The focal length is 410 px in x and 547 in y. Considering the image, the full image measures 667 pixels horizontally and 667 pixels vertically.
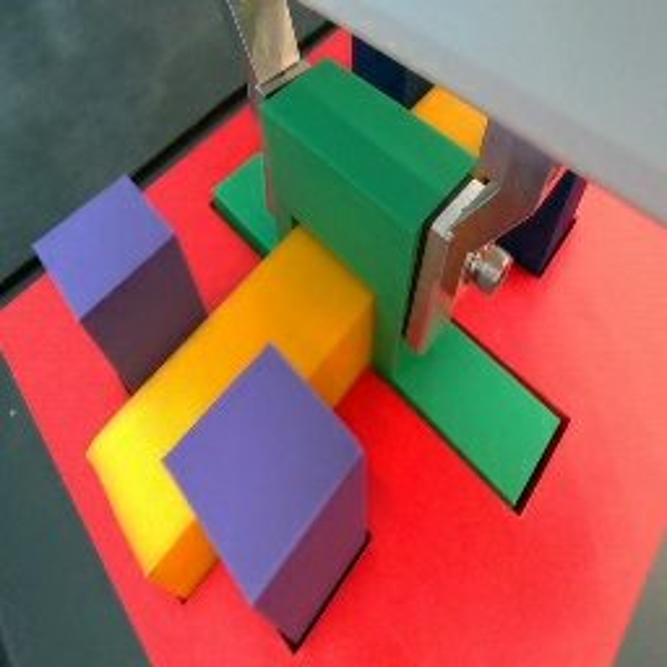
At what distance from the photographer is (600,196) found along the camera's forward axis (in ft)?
0.589

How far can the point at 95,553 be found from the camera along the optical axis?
18.4 centimetres

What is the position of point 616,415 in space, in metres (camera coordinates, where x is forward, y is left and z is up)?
(0.136, -0.098, -0.020)

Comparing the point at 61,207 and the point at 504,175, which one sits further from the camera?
the point at 61,207

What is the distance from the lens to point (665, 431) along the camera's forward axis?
0.133 meters

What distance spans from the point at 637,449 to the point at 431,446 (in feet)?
0.215

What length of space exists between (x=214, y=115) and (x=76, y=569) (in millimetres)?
255

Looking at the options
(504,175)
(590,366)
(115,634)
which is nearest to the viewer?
(504,175)

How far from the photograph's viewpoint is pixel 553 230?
0.480 feet

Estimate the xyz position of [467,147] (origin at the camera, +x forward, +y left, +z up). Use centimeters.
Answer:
(15.5, -5.4, 5.4)

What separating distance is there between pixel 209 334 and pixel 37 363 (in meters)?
0.089

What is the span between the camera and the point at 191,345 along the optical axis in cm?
12.7

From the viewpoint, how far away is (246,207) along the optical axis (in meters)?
0.191

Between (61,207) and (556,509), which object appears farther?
(61,207)

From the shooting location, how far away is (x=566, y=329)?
0.499 ft

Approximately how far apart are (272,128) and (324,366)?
2.46 inches

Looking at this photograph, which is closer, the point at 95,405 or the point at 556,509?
the point at 556,509

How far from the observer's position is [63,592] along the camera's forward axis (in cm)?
17.8

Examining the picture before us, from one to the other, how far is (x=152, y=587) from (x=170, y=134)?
0.826ft

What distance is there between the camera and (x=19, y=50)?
25.5 centimetres

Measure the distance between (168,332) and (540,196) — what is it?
0.107 metres

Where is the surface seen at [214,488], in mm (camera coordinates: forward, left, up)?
(78, 21, -22)

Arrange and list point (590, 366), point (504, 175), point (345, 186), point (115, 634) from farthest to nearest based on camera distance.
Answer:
point (115, 634), point (590, 366), point (345, 186), point (504, 175)
